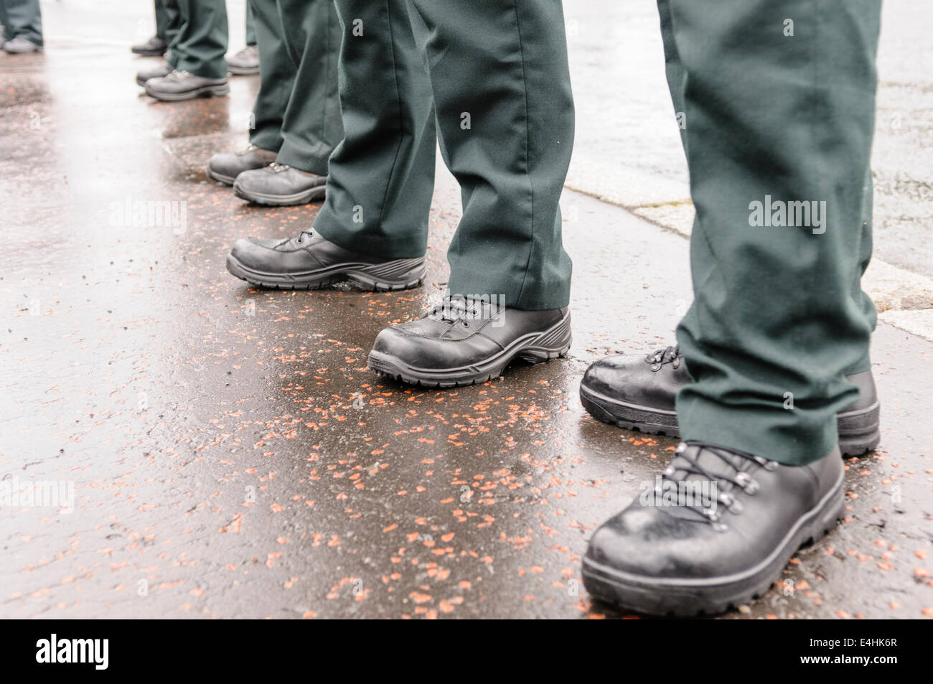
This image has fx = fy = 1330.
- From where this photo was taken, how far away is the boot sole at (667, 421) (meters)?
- Approximately 1.269 meters
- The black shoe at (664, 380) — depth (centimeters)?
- Approximately 127.4 centimeters
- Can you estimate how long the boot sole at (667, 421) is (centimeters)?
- Approximately 28.4 centimeters
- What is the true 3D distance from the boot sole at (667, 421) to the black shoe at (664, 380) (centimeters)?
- Approximately 3.9 centimeters
